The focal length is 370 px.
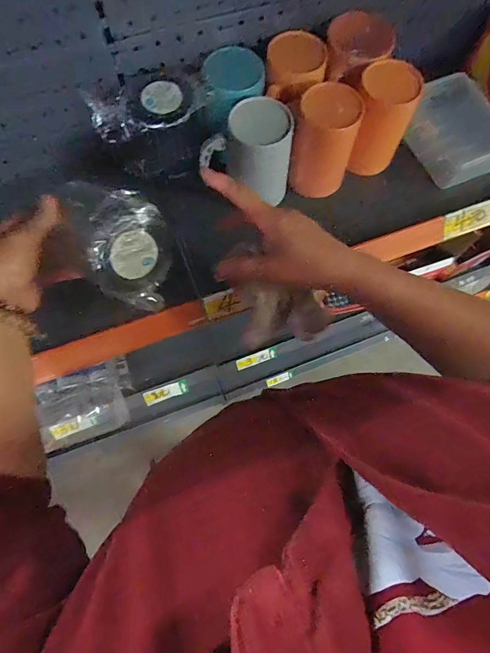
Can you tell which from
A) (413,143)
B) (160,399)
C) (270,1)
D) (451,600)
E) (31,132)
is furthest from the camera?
(160,399)

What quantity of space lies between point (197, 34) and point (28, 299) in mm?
355

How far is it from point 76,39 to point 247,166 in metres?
0.22

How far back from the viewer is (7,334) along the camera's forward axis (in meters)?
0.30

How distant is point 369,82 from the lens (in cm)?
42.3

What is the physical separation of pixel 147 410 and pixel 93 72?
602mm

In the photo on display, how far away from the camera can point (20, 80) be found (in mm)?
413

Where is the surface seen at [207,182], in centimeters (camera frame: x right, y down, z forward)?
(-3.5, -13.3, 34.2)

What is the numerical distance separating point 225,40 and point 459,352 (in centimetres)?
43.5

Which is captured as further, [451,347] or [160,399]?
[160,399]

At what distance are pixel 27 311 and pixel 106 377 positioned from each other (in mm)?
444

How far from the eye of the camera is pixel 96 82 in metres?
0.43

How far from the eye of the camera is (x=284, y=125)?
0.41 meters

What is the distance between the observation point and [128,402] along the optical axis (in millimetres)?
779

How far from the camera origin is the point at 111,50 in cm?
40.7

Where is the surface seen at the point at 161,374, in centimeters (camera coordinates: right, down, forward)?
(-19.2, 10.9, 84.6)

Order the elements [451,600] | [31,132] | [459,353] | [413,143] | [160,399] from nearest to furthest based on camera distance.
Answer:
[451,600]
[459,353]
[31,132]
[413,143]
[160,399]

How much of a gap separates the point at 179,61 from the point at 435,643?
548 mm

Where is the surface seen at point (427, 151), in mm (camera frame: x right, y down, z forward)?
(252, -242, 509)

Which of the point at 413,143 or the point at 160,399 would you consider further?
the point at 160,399

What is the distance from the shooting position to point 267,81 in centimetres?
45.4

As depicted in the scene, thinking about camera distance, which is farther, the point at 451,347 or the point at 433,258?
the point at 433,258

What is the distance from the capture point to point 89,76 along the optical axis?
0.42 meters
